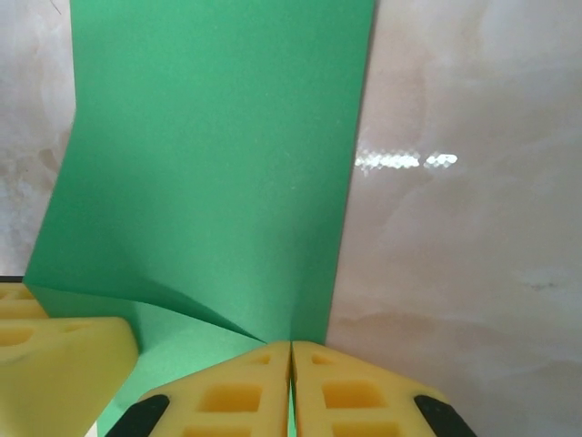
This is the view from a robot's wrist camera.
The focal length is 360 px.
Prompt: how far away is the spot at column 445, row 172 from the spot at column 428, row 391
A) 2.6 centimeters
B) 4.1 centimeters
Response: B) 4.1 centimeters

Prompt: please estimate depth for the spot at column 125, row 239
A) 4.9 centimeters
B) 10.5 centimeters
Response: B) 10.5 centimeters

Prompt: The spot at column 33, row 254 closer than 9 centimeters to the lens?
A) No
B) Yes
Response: A) No

